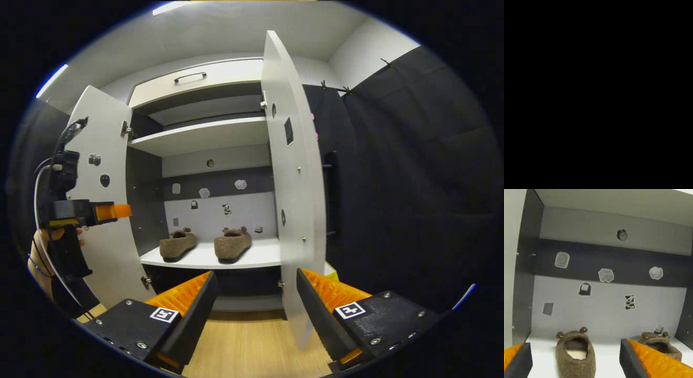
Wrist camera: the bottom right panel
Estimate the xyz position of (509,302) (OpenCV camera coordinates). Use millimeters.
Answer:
(-131, 36, 258)

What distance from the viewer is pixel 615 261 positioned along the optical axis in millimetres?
572

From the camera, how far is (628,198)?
0.396m

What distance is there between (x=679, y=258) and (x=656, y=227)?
0.466 ft

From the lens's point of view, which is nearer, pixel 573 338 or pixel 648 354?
pixel 648 354

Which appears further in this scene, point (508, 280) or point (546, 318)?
point (546, 318)

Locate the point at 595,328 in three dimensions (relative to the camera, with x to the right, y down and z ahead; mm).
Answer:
(-9, 169, 602)

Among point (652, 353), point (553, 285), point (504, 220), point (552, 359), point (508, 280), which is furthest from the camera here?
point (553, 285)

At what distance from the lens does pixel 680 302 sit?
0.625 metres

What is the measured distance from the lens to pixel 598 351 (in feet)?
1.719

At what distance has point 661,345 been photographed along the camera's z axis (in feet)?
1.451

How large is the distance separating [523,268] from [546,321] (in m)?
0.253

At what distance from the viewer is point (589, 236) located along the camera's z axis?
54.9cm

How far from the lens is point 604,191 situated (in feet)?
1.225

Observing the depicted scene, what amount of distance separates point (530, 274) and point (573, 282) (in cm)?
13.9

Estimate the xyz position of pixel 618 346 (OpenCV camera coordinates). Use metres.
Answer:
(0.067, 0.228, 0.568)

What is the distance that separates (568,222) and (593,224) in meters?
0.078

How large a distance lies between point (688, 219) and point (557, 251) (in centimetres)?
41.9

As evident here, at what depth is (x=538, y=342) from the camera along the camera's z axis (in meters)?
0.522

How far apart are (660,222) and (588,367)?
520 mm

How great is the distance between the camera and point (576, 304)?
1.907 feet

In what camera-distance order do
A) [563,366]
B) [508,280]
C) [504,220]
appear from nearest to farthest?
[504,220]
[508,280]
[563,366]

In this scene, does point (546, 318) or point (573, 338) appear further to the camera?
point (546, 318)
